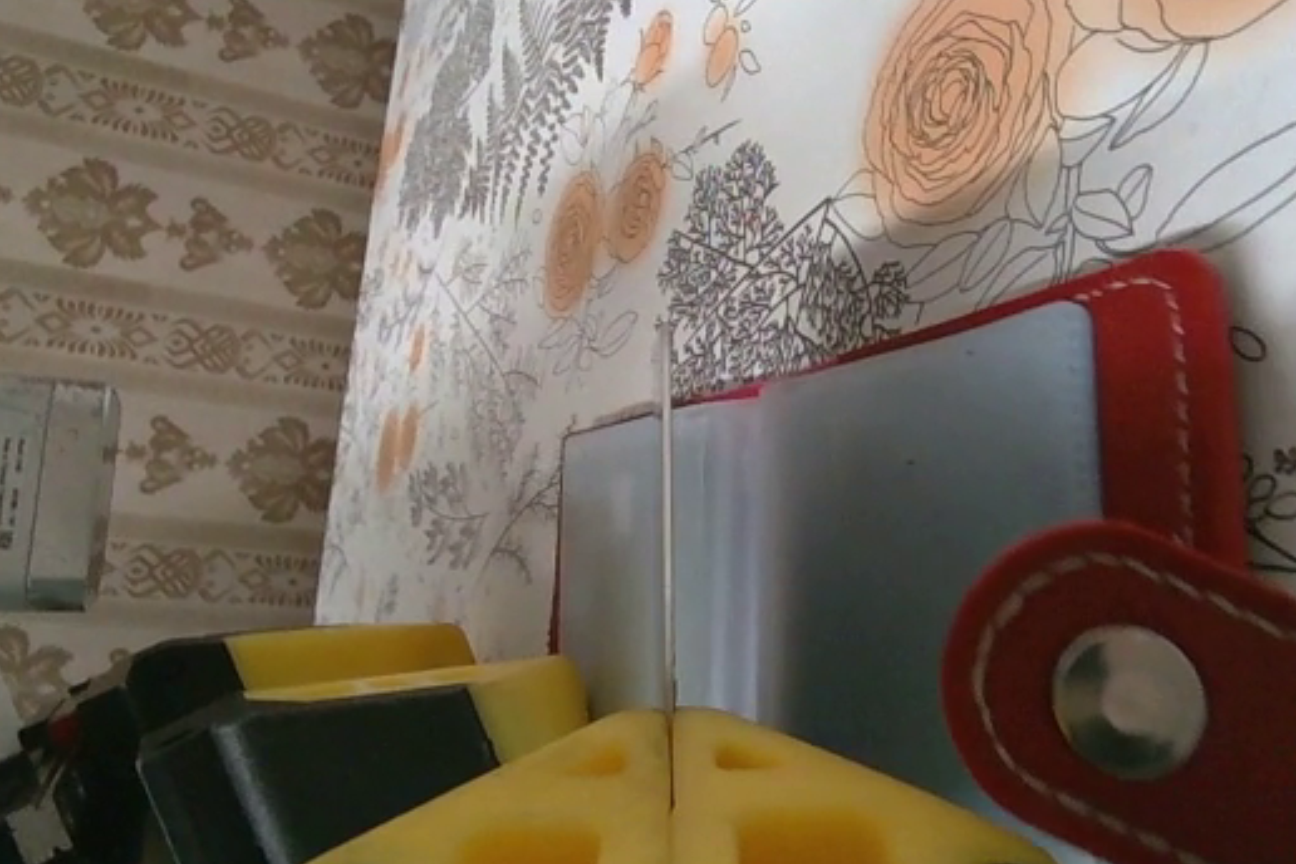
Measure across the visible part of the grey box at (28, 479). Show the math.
Real size ≈ 4.0 cm
Edge pixels: (12, 610), (41, 378)
Apparent size = √((41 - 12)² + (610 - 378)²) = 234 px
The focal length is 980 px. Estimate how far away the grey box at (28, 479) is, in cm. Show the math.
Distance from the camera = focal length × real size / apparent size = 980 × 4.0 / 234 = 16.8 cm
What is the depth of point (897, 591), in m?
0.121
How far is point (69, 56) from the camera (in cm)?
59.6
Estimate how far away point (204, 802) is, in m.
0.138
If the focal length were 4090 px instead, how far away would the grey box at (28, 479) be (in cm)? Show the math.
Distance from the camera = focal length × real size / apparent size = 4090 × 4.0 / 234 = 69.9 cm
